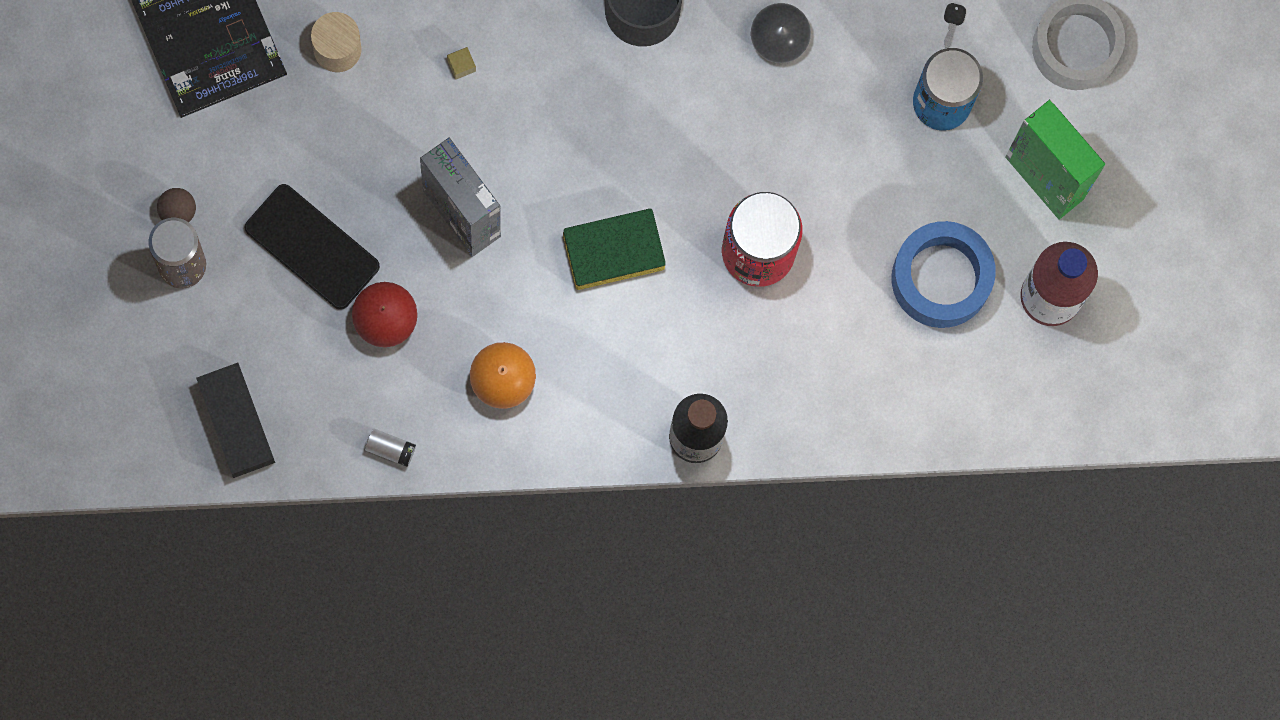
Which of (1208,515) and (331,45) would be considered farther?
(1208,515)

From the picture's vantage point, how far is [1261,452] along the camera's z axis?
15.651 feet

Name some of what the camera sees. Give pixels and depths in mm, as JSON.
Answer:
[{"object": "jar", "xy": [761, 239], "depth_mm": 4654}, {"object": "box", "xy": [460, 197], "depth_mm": 4624}]

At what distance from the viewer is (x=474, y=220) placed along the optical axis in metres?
4.620

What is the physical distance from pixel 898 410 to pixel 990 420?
0.102 m

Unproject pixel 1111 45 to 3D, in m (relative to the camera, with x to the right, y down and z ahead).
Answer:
(0.524, -0.350, 4.830)

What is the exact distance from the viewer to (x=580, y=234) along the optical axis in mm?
4759

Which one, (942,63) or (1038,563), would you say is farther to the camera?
(1038,563)

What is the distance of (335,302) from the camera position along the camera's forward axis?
4.761 metres

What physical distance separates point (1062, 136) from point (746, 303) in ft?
1.326

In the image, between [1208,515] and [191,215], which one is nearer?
[191,215]

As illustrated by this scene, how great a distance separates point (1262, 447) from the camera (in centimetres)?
477.2

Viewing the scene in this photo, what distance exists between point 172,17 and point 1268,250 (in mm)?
1241

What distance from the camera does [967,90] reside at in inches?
185.29

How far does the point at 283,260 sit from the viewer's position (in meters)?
4.768

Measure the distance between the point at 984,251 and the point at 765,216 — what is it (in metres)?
0.262

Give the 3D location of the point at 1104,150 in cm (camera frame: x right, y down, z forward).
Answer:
(51.6, -23.3, 482.5)

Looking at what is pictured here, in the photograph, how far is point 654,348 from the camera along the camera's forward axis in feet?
15.653
